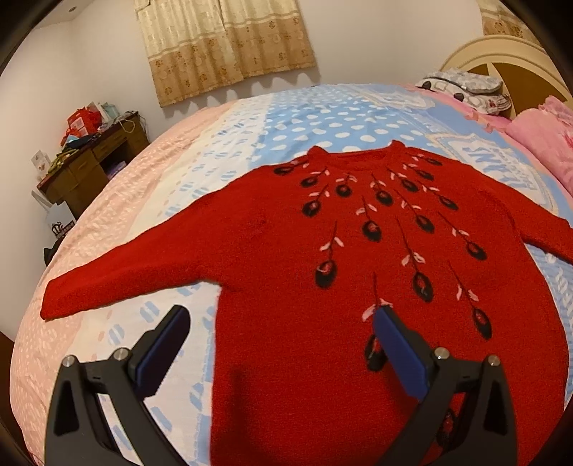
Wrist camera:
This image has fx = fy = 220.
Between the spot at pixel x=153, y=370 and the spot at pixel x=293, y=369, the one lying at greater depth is the spot at pixel x=293, y=369.
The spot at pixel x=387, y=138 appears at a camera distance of thirty-five centimetres.
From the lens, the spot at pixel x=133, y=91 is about one hundred forty-six centimetres away.
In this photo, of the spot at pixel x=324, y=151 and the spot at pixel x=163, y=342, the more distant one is the spot at pixel x=324, y=151.
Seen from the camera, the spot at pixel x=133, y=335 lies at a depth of eighteen centimetres.
